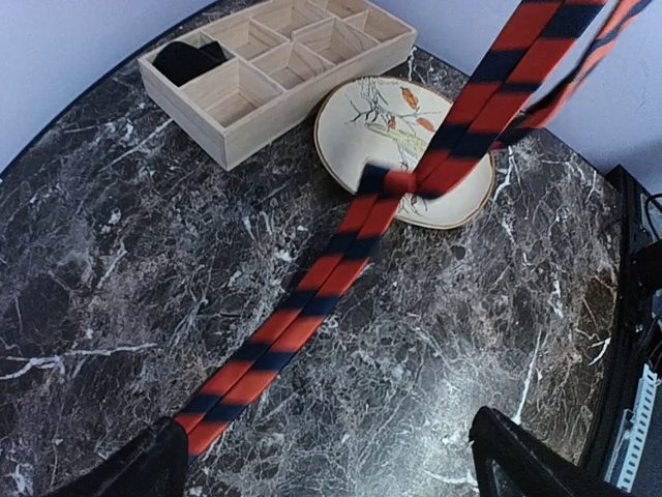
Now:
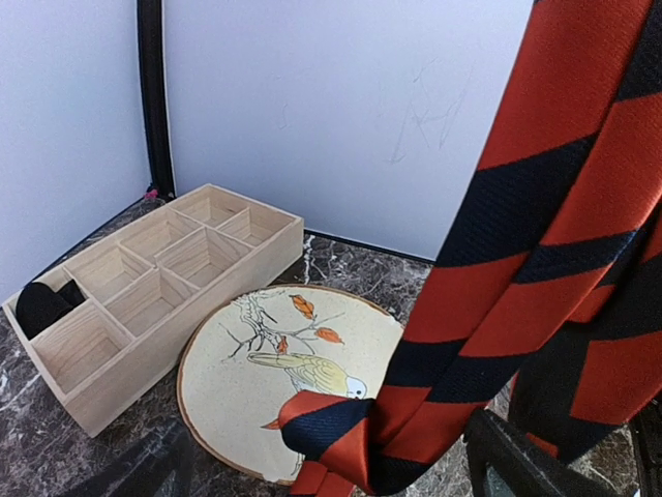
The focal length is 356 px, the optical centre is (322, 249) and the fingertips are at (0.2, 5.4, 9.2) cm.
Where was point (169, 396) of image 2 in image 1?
[297, 143]
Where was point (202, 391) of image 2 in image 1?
[331, 142]
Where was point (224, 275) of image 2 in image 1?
[357, 58]
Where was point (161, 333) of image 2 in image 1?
[306, 91]
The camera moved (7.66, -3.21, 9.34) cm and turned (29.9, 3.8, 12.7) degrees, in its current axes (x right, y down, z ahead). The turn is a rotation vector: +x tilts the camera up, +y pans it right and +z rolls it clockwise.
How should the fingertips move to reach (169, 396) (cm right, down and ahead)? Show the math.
Same point in image 1: (297, 143)
Lens distortion: too large to triangulate
Depth by eye ≈ 26.3 cm
Right of the camera ≈ -12.9 cm
Down from the camera ≈ 12.3 cm
Offset = (right, down, depth) - fingertips = (-12.9, 12.3, 26.3) - (0.2, 5.4, 9.2) = (-13.1, 6.9, 17.1) cm
Between the fingers? no
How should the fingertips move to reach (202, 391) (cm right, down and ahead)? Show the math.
Same point in image 1: (331, 142)
Lens distortion: too large to triangulate
Depth by eye ≈ 25.1 cm
Right of the camera ≈ -9.3 cm
Down from the camera ≈ 11.0 cm
Offset = (right, down, depth) - fingertips = (-9.3, 11.0, 25.1) - (0.2, 5.4, 9.2) = (-9.5, 5.6, 15.9) cm
Between the fingers? no
